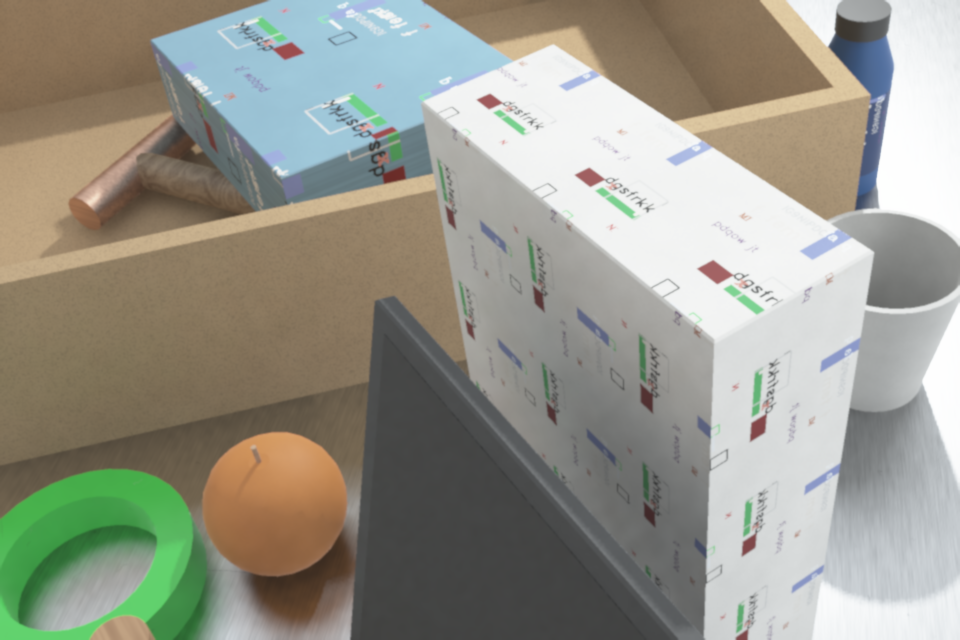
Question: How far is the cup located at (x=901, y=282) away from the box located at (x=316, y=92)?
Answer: around 14.0 in

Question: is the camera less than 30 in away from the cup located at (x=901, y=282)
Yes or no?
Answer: yes

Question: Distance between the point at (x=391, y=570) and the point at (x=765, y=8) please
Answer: around 15.9 in

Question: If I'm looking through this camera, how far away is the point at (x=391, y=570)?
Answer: around 16.7 in

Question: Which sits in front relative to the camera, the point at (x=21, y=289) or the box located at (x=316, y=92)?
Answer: the point at (x=21, y=289)

